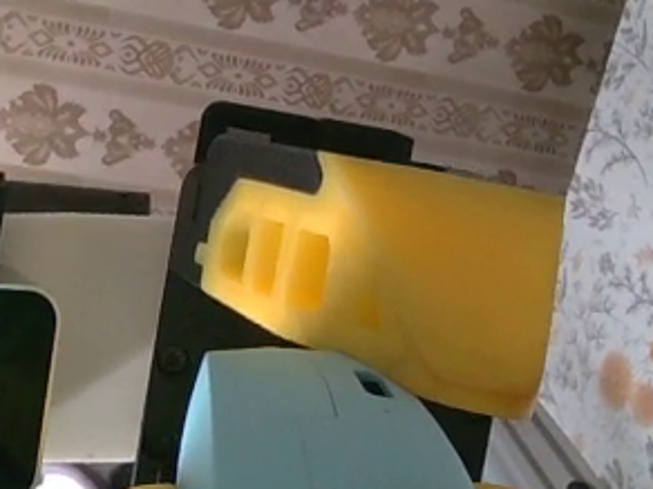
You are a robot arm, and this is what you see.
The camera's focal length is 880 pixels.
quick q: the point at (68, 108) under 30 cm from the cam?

no

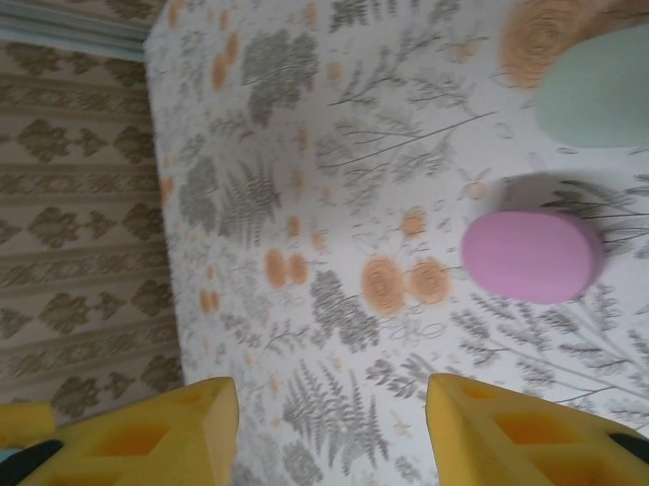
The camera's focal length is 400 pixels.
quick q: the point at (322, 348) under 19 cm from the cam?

no

